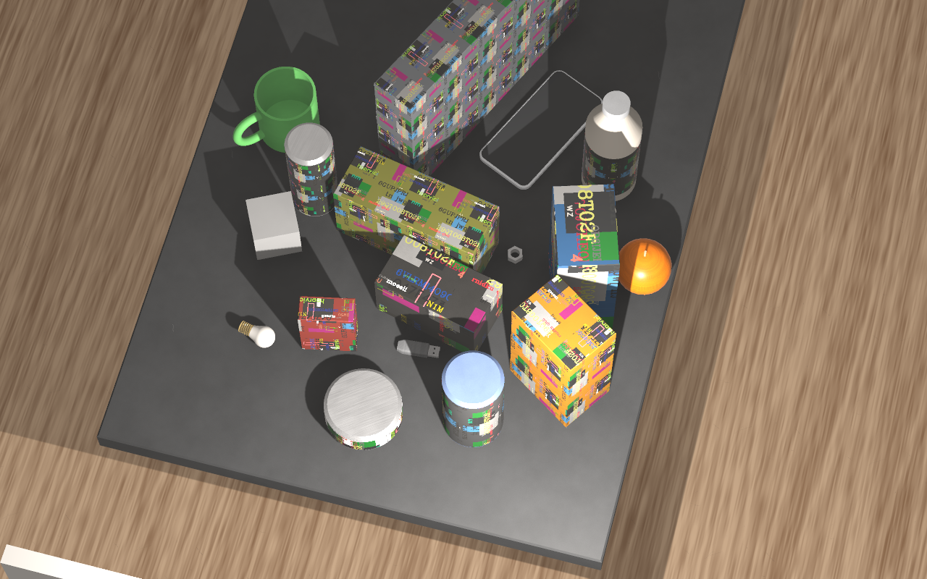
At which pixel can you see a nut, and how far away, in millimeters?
(515, 250), 2873 millimeters

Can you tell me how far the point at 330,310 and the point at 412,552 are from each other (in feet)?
2.819

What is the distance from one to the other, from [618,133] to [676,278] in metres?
0.961

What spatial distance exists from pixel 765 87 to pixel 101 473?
114.1 centimetres

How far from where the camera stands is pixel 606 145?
2.787m

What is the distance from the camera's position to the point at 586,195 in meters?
2.708

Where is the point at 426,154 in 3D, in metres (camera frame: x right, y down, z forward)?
(-0.041, -0.151, 2.861)

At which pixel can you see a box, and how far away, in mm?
(413,210), 2794 mm

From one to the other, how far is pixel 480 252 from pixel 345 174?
0.172 meters

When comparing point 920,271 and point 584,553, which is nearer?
point 584,553

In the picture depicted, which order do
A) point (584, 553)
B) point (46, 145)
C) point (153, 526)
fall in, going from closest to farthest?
point (584, 553) → point (153, 526) → point (46, 145)

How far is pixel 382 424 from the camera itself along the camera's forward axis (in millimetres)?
2755

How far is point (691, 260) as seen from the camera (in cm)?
372.5

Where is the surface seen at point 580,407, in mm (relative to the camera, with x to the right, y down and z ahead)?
(127, 127, 2771)

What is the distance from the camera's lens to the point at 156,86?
151.51 inches

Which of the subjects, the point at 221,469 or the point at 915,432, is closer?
the point at 221,469

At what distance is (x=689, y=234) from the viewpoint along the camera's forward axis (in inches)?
147.34

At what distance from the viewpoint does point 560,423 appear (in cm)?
279.2

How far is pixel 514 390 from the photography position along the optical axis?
2.808 metres
